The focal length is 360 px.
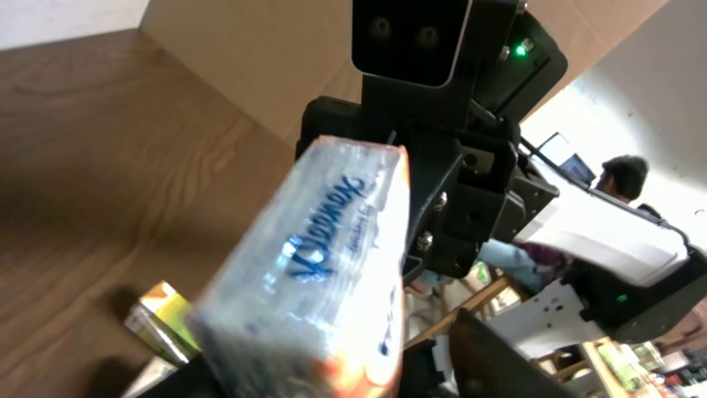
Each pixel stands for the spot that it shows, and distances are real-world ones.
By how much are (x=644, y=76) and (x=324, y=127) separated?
354.0 centimetres

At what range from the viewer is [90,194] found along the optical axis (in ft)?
1.595

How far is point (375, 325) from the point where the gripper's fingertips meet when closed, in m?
0.040

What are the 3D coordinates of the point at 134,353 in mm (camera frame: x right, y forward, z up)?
(-248, 400, -173)

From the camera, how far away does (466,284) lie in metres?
2.579

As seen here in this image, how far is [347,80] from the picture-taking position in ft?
2.750

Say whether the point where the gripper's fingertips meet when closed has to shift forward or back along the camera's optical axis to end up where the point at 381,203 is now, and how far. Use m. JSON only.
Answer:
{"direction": "back", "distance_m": 0.022}

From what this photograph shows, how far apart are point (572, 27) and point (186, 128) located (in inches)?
31.94

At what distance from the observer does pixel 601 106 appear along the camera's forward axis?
9.428 ft

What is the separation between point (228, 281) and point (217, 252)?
0.548 m

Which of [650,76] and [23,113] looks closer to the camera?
[23,113]

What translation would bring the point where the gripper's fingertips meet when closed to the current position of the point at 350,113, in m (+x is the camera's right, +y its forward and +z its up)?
(-0.001, 0.069, 0.073)

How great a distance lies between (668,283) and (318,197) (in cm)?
40.9

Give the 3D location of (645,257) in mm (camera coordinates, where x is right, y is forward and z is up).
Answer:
(267, 325, -53)

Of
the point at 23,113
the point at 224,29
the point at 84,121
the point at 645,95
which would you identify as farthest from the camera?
the point at 645,95

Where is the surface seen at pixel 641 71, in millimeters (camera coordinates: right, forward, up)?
(2201, 2721, 981)

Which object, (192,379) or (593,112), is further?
(593,112)

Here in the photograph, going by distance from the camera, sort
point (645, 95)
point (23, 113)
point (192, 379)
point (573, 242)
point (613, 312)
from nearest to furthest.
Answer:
point (192, 379)
point (573, 242)
point (613, 312)
point (23, 113)
point (645, 95)

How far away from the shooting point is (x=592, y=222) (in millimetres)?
300

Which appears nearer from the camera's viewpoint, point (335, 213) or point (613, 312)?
point (335, 213)

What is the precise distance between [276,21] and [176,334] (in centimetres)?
67.3

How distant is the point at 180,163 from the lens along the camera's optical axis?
2.100ft

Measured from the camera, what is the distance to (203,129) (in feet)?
2.460

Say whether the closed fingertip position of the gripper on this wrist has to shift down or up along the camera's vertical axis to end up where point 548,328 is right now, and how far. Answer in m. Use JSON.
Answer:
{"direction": "down", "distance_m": 0.116}

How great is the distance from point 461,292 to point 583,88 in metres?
1.901

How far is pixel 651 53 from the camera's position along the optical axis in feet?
8.734

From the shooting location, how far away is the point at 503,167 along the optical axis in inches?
6.59
